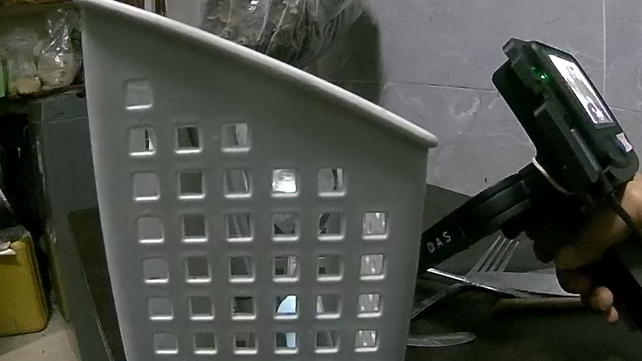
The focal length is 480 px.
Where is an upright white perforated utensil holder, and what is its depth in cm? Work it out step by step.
Position in the image: (262, 245)
Endpoints: (106, 251), (422, 213)
Size in the image = sqrt((422 - 106)^2 + (251 - 213)^2) = 318 px
Actual size: about 6.5 cm
Depth = focal length * actual size / size in the image = 480 * 6.5 / 318 = 9.8 cm
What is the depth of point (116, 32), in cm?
7.9
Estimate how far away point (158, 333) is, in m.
0.101
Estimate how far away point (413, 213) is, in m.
0.092
